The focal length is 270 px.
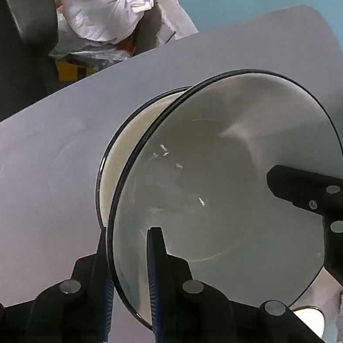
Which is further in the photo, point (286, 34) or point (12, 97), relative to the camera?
point (12, 97)

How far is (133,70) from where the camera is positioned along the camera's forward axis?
7.08 inches

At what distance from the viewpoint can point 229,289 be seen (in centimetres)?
13.6

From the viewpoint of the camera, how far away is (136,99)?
0.18 metres

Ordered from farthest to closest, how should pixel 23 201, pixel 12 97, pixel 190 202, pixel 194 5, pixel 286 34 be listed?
pixel 194 5 → pixel 12 97 → pixel 286 34 → pixel 23 201 → pixel 190 202

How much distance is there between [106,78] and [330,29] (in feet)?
0.85

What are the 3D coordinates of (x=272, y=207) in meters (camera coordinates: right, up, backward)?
(0.059, -0.021, -0.148)

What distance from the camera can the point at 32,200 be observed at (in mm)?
168

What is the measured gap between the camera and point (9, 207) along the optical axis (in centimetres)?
16.3

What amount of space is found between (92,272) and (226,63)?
181 mm

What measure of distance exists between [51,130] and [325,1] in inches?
12.09

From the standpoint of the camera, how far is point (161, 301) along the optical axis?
74 mm

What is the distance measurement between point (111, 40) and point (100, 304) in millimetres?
587

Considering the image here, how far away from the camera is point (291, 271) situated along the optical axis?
0.415 feet

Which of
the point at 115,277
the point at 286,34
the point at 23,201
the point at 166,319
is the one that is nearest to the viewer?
the point at 166,319

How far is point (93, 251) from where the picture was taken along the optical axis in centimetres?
18.3

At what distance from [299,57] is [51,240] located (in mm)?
268

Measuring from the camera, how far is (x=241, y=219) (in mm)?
152

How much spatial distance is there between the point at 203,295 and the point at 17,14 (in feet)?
0.91

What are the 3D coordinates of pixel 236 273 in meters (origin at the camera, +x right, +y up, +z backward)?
(0.038, -0.056, -0.142)

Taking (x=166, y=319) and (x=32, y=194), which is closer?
(x=166, y=319)

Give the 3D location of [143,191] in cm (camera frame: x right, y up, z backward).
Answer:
(-1.4, -1.0, -13.7)

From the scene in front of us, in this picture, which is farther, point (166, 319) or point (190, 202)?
point (190, 202)
